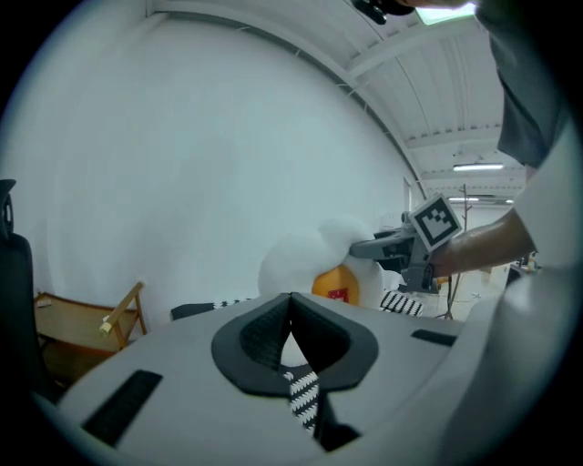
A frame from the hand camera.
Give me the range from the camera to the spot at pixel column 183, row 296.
53.4 centimetres
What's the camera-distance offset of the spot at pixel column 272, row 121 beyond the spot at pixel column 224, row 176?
11.6 centimetres
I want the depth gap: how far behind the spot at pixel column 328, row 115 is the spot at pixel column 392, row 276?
28.6 centimetres
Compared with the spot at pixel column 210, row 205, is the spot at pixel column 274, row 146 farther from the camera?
yes
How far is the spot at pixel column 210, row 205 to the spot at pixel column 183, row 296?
47.6 centimetres
